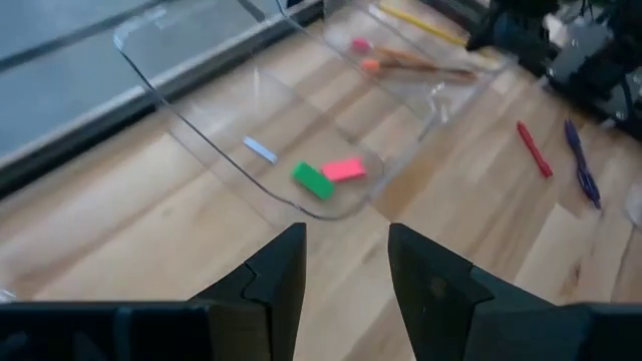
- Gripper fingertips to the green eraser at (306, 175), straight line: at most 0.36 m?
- Yes.
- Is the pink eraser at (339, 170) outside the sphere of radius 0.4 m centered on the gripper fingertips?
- No.
